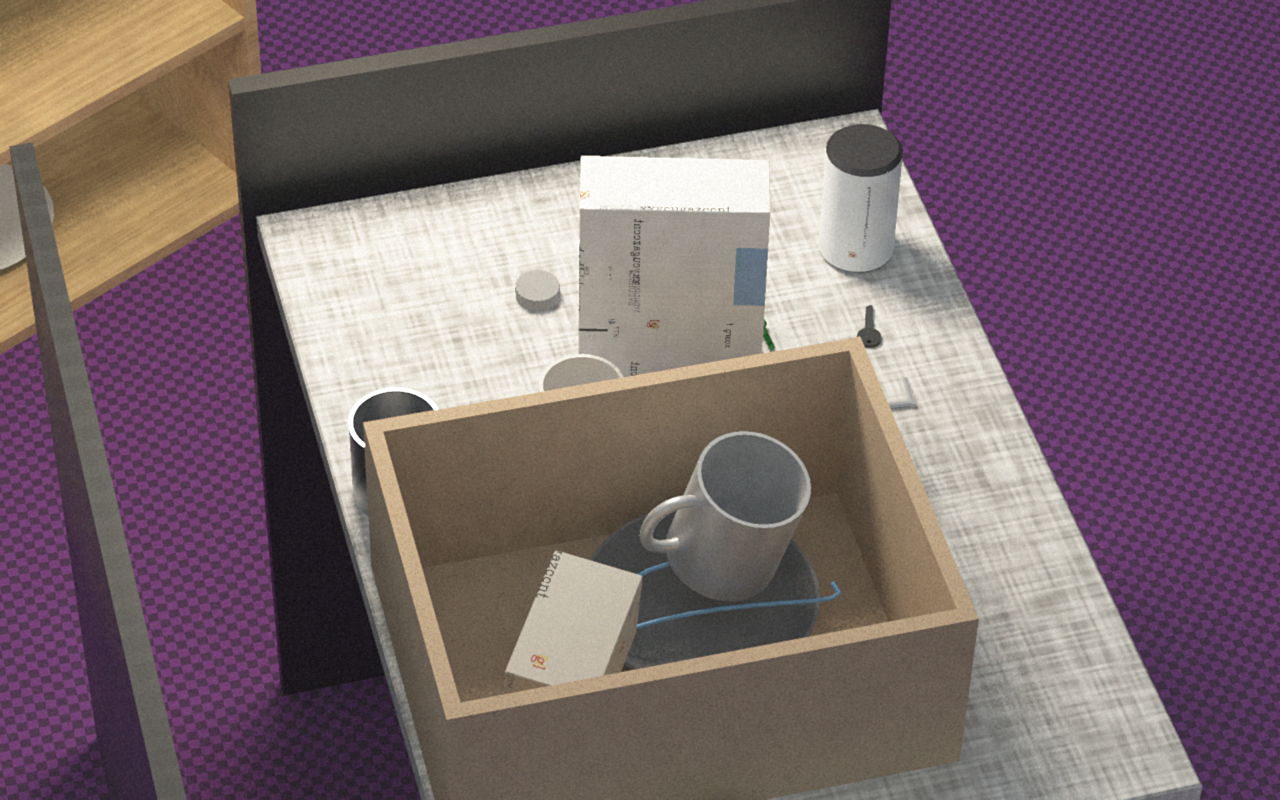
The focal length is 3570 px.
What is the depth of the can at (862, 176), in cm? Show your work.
Actual size: about 13.1 cm
Endpoints: (855, 271), (866, 124)
Size in the image = sqrt((866 - 855)^2 + (271 - 124)^2) = 147 px
Distance = focal length * actual size / size in the image = 3570 * 13.1 / 147 = 318.1 cm
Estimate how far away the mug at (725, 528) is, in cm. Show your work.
Actual size: about 13.4 cm
Endpoints: (681, 580), (792, 451)
Size in the image = sqrt((792 - 681)^2 + (580 - 451)^2) = 170 px
Distance = focal length * actual size / size in the image = 3570 * 13.4 / 170 = 281.4 cm
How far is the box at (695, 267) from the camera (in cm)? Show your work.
Actual size: about 15.2 cm
Endpoints: (579, 265), (766, 269)
Size in the image = sqrt((766 - 579)^2 + (269 - 265)^2) = 187 px
Distance = focal length * actual size / size in the image = 3570 * 15.2 / 187 = 290.2 cm
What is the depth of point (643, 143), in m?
3.244
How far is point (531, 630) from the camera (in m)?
2.667
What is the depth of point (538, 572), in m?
2.870
